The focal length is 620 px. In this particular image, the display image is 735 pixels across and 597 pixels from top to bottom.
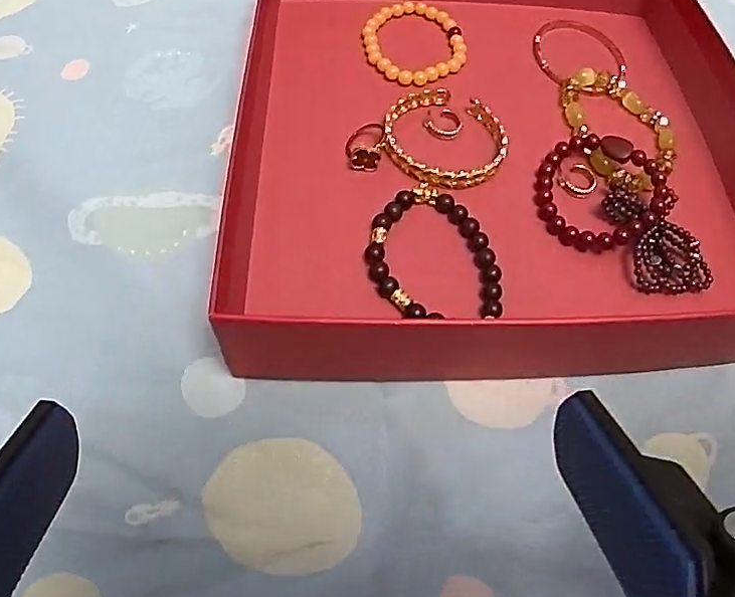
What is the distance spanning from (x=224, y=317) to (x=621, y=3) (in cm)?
31.6

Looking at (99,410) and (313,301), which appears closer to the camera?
(99,410)

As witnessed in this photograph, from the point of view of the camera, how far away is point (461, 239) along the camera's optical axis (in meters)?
0.258

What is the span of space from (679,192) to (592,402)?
210 mm

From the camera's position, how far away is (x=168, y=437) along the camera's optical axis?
213 millimetres

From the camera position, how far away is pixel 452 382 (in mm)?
228

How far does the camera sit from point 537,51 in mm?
315

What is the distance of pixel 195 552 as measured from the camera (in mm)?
194

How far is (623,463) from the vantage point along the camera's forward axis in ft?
0.305

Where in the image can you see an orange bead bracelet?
(411, 43)

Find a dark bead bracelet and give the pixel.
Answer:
[436,259]

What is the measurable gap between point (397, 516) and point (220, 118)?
201mm

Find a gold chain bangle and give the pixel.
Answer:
[446, 149]

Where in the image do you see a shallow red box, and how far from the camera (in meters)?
(522, 345), 0.199 meters

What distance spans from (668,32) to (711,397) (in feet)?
0.719

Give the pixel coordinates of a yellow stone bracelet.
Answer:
(617, 114)

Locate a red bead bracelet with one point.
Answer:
(597, 194)

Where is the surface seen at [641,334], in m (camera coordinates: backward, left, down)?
(-0.197, -0.093, 0.014)

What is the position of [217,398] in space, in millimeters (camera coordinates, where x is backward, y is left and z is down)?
(-221, 54, 37)

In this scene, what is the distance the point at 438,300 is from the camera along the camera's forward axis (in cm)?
24.3

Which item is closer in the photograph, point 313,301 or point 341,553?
point 341,553

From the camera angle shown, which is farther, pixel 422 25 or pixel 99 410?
pixel 422 25

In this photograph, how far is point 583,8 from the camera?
0.339 meters
